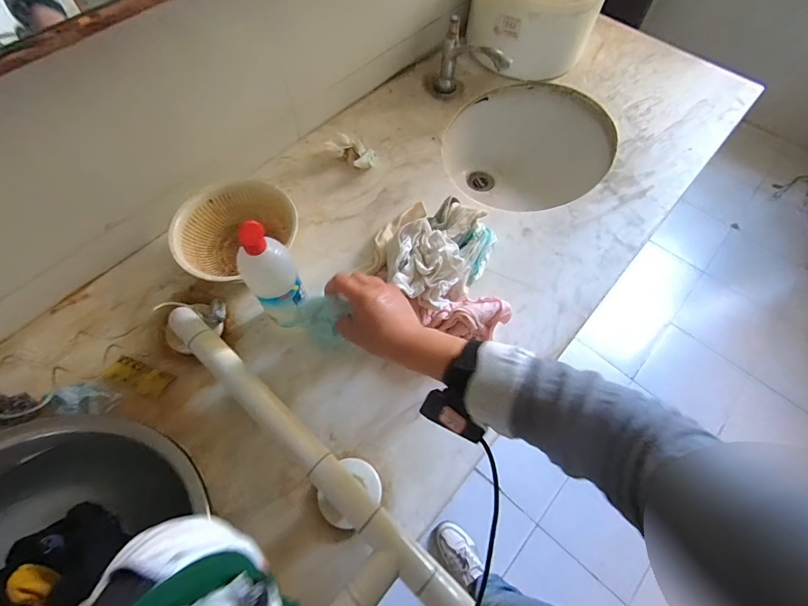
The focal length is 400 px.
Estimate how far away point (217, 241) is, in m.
0.572
